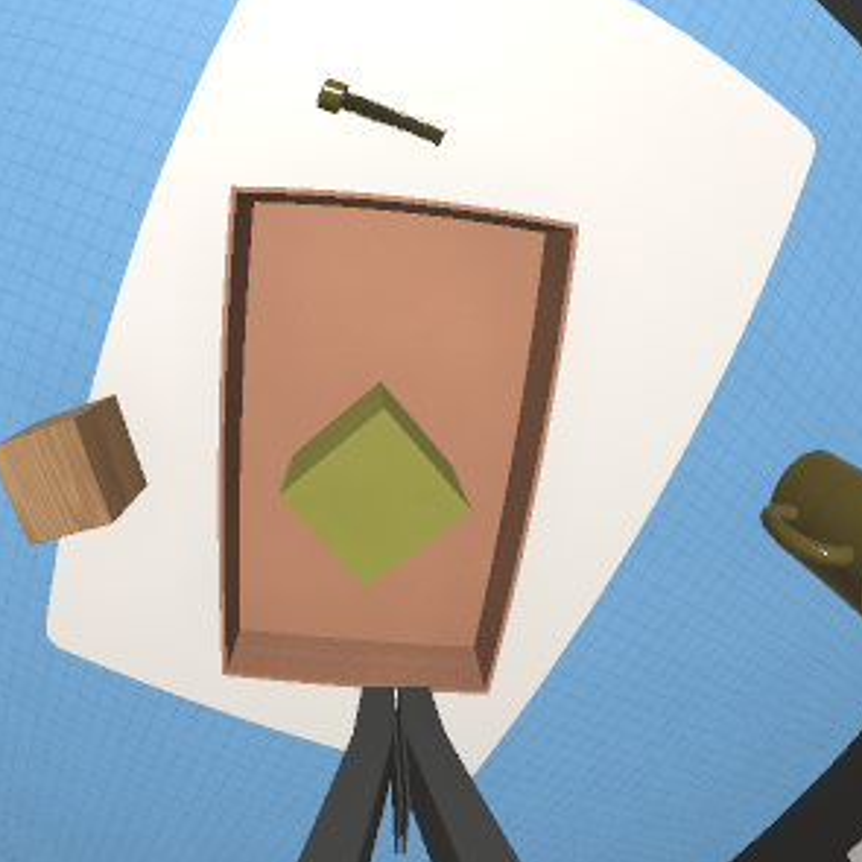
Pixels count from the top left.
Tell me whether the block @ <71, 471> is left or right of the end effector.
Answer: With the gripper as reference, the block @ <71, 471> sits to the left.
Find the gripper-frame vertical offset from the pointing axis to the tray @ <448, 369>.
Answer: Viewed through the wrist-mounted camera, the tray is displaced vertically from the gripper's boresight by 0.060 m up.
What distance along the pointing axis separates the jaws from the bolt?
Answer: The fingertips would draw level with the bolt after a forward move of 0.160 m.
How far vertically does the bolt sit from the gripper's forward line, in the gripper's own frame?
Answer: Aligning the fingers with the bolt, as seen in the wrist camera, takes a vertical move of 0.182 m up.
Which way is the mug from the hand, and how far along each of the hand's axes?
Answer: Reaching the mug means the fingers travel 0.246 m to the right, 0.008 m up and 0.096 m forward.
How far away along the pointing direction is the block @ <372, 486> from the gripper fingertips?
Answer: Ignoring sideways offset, the block @ <372, 486> is ahead of the fingertips along the gripper's axis by 0.112 m.
